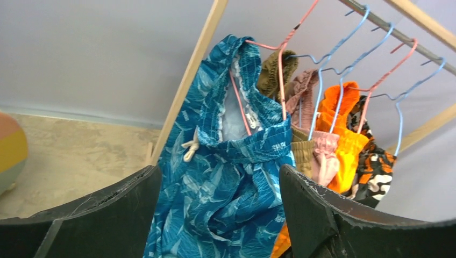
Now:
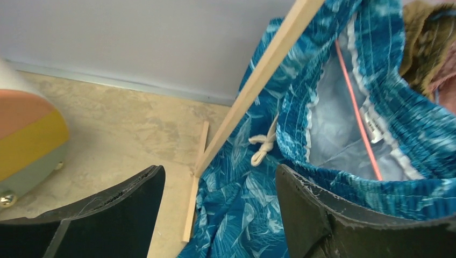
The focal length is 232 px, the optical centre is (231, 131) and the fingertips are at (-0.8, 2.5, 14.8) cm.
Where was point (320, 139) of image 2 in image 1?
[230, 136]
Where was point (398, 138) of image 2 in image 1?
[261, 121]
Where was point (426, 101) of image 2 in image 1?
[266, 98]
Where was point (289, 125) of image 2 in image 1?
[206, 127]
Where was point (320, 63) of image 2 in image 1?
[222, 86]
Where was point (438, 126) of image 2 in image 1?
[273, 110]
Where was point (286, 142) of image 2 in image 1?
[204, 137]
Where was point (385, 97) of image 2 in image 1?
[253, 100]
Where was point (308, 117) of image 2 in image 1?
[219, 122]
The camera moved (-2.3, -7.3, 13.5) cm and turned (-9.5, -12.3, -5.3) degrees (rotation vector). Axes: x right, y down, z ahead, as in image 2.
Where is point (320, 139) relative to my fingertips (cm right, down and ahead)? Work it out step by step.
Same point in image 1: (230, 136)
Lens distortion: small
Corrected for the turn = (230, 136) rotated by (9.5, 12.3, 5.3) degrees = (282, 99)
Parallax in y = 99 − 139 = -40 px
Pixels from centre = 99 − 131 = -32 px
Depth = (focal length × move down − pixels from centre × move ahead) ÷ parallax = (232 × (-7.3) − (-32) × 13.5) ÷ (-40) = (-1693.6 − (-432)) ÷ (-40) = -1261.6 ÷ (-40) = 31.5 cm
Right of the camera = (x − centre x) × depth ÷ focal length = (320 − 231) × 31.5 ÷ 232 = 12.1 cm
Down from the camera = (y − centre y) × depth ÷ focal length = (139 − 131) × 31.5 ÷ 232 = 1.1 cm
From the fingertips = (right, down, depth) − fingertips = (12.1, 1.1, 31.5) − (-0.8, 2.5, 14.8) = (12.9, -1.4, 16.7) cm
Between the fingers? no
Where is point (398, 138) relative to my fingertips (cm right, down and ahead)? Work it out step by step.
Same point in image 1: (261, 121)
Lens distortion: small
Corrected for the turn = (261, 121) rotated by (9.5, 12.3, 5.3) degrees = (318, 86)
Parallax in x = 318 − 398 = -80 px
Pixels from centre = 318 − 231 = 87 px
Depth = (focal length × move right − pixels from centre × move ahead) ÷ parallax = (232 × (-2.3) − 87 × 13.5) ÷ (-80) = (-533.6 − 1174.5) ÷ (-80) = -1708.1 ÷ (-80) = 21.4 cm
Right of the camera ≈ 15.6 cm
Down from the camera ≈ 0.7 cm
From the fingertips = (right, down, depth) − fingertips = (15.6, 0.7, 21.4) − (-0.8, 2.5, 14.8) = (16.4, -1.8, 6.6) cm
Between the fingers? no
